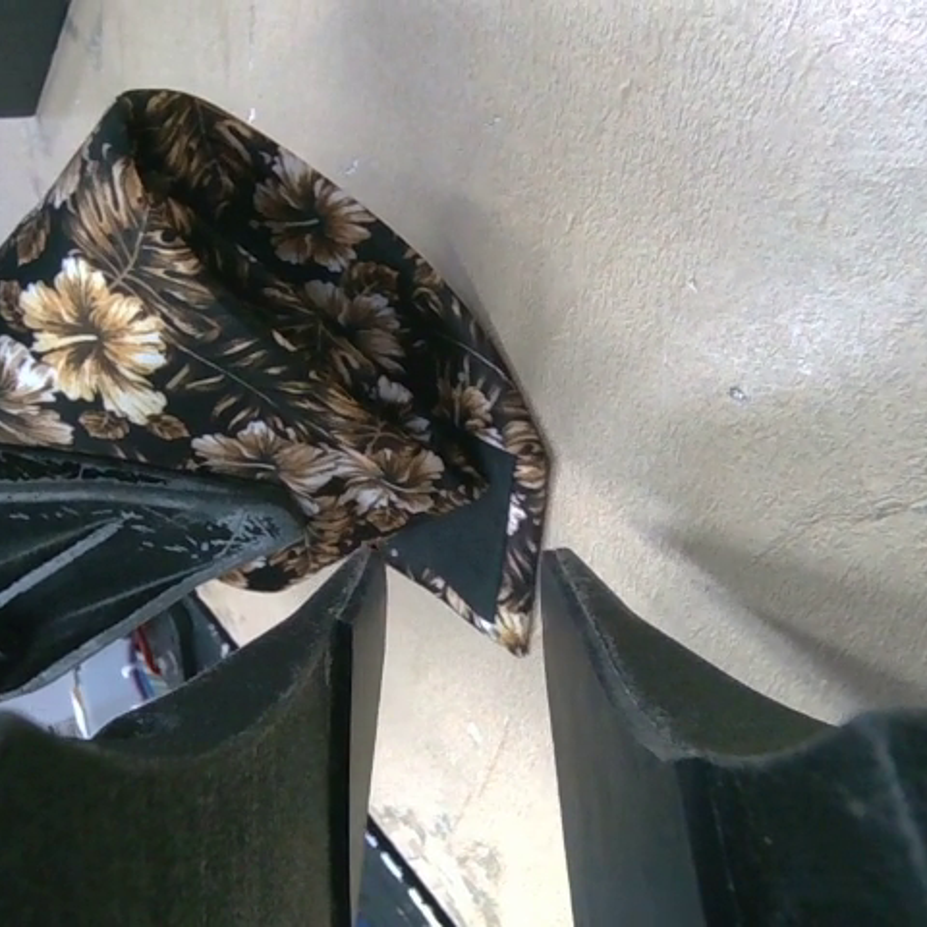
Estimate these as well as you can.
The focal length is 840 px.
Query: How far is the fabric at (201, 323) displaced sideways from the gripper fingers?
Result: 44 millimetres to the left
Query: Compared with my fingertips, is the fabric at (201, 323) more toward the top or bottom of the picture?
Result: top
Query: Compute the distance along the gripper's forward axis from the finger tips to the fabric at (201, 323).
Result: 27 millimetres
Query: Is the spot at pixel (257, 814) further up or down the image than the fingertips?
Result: down
